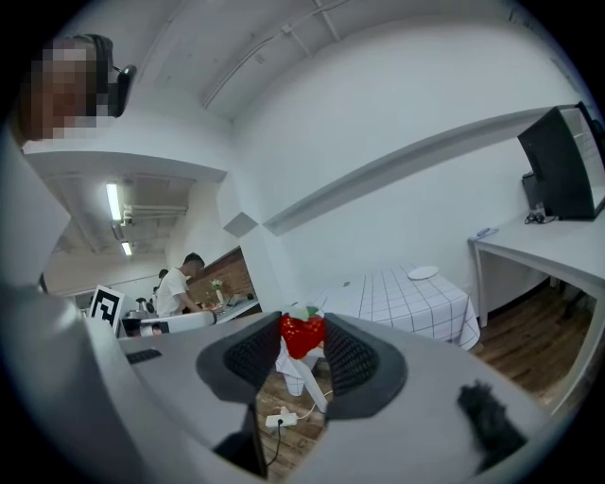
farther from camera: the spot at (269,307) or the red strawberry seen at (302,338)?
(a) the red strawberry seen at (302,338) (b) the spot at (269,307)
b
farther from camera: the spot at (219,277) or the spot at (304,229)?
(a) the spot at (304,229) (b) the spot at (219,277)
b
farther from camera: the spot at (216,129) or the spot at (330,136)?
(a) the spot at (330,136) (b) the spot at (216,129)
b
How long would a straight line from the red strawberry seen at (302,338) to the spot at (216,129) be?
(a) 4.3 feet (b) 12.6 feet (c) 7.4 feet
c
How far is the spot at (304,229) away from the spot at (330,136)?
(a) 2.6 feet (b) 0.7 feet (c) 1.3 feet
a
